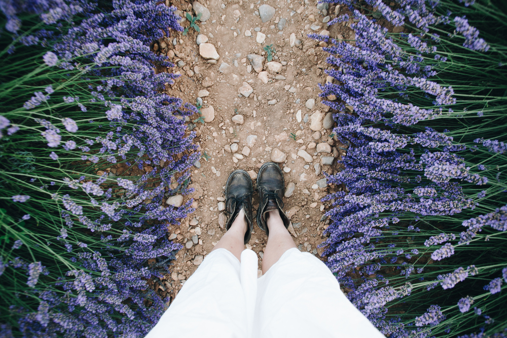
[request] Compute the depth of the spot at <302, 5> in camera coordinates. (in millimetres)
[reply] About 988 millimetres.
[request] In three-dimensional space, how far apart are the black leather boot at <270, 194> and the spot at <302, 5> in millimetres?
[reply] About 684 millimetres.
[request] Range to the black leather boot at <270, 194> in millimetres?
[reply] About 965 millimetres.
[request] I want to know how far the spot at <215, 276> is from the spot at <252, 35>. (in millimetres)
[reply] About 823 millimetres.
[request] Say which is more distant from the camera: the spot at <252, 35> or the spot at <215, 276>.
[reply] The spot at <252, 35>.
[request] What's the z-distance of the spot at <252, 132> from the camera in millimetres?
[reply] About 1026 millimetres.
